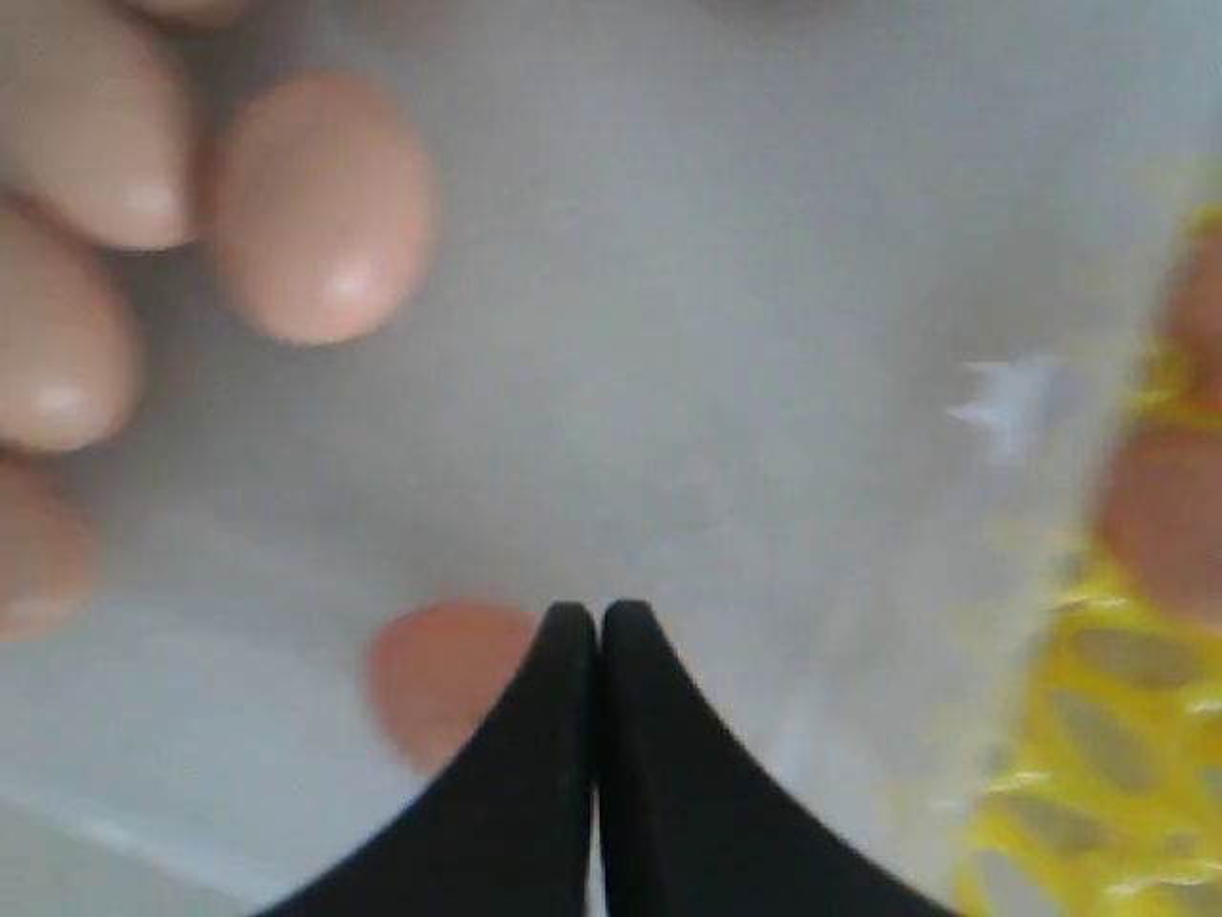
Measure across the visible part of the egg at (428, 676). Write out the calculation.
Real span ≈ 3.7 cm
Opposite edges: (387, 734), (482, 604)
Span in the image = √((482 - 387)² + (734 - 604)²) = 161 px
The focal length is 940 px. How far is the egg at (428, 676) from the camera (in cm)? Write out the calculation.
Distance from the camera = focal length × real span / span in the image = 940 × 3.7 / 161 = 21.6 cm
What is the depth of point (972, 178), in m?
0.25
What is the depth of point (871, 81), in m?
0.24
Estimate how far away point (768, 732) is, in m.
0.24
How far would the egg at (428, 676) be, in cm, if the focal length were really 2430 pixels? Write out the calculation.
Distance from the camera = focal length × real span / span in the image = 2430 × 3.7 / 161 = 55.8 cm
